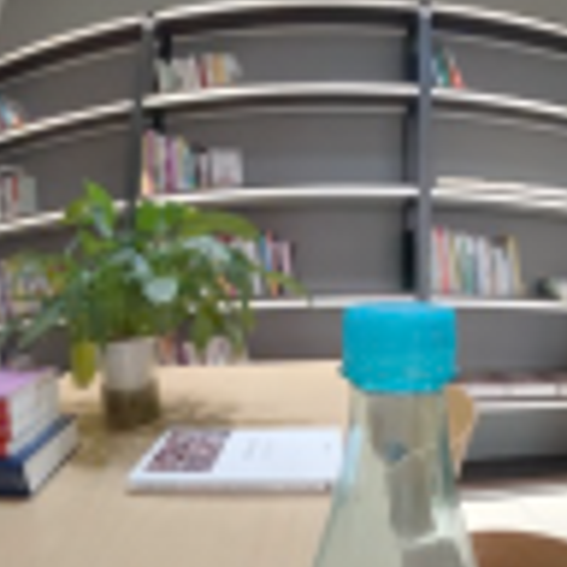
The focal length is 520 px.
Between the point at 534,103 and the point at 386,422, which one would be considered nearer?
the point at 386,422

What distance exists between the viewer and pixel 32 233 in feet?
7.453

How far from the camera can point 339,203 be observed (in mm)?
2187

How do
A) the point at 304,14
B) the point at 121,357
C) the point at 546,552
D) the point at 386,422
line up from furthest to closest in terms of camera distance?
the point at 304,14
the point at 121,357
the point at 546,552
the point at 386,422

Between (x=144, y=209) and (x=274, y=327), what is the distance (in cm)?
148.6

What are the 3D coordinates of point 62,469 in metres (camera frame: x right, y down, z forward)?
(-0.298, 0.219, 0.598)

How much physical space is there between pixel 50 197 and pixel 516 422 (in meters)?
2.467

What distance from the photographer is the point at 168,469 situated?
0.546 m

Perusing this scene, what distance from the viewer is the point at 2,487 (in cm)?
50.9

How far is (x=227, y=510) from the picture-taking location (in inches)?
18.83

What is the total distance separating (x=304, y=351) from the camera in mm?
2187

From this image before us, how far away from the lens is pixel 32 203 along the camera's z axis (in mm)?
2175

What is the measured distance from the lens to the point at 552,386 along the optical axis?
1918mm

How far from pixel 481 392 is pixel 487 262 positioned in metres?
0.529

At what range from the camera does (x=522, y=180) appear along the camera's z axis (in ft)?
6.942

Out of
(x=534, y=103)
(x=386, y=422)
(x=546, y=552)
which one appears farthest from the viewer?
(x=534, y=103)

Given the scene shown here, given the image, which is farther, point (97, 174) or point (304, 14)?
point (97, 174)

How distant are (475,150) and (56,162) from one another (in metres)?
1.898

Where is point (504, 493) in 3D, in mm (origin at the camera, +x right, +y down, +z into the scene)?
(939, 873, 1926)

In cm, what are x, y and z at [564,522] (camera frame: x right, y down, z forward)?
(107.1, 88.7, 161.5)

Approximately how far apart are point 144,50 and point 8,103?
734mm

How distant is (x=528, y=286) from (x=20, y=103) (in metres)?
2.642

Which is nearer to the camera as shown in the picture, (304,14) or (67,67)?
(304,14)
